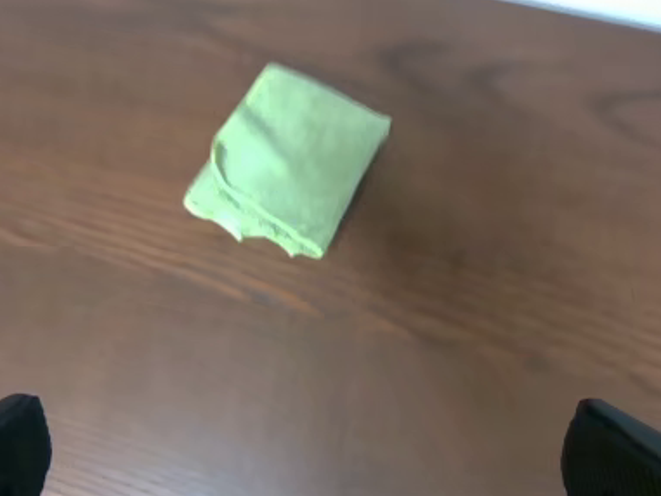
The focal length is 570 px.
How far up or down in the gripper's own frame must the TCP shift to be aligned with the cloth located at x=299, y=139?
0.065 metres down
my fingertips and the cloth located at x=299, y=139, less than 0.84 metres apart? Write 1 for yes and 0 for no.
1
